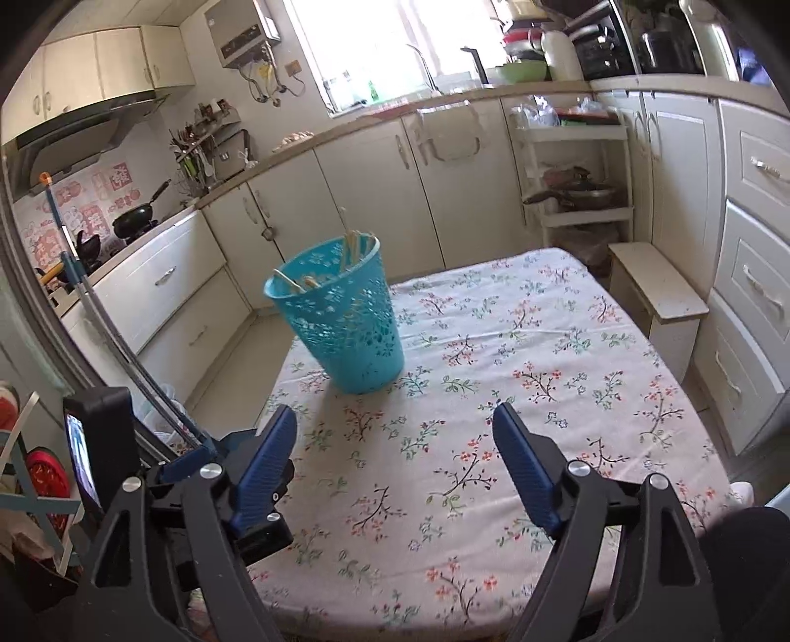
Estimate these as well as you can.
Q1. Ignore everything else; how wide is the teal basket?
A1. Approximately 4.3 inches

Q2. Actual length of the teal basket, please.
A2. Approximately 7.6 inches

Q3. If you measured straight from the teal basket at <344, 319> to the floral cloth at <415, 536> with a ruler, what would you get?
A3. Approximately 8.3 inches

Q4. How far does the floral cloth lie from the point of view of this shot?
A4. Approximately 8.2 inches

Q5. i need the depth for the teal basket
A5. Approximately 11.6 inches

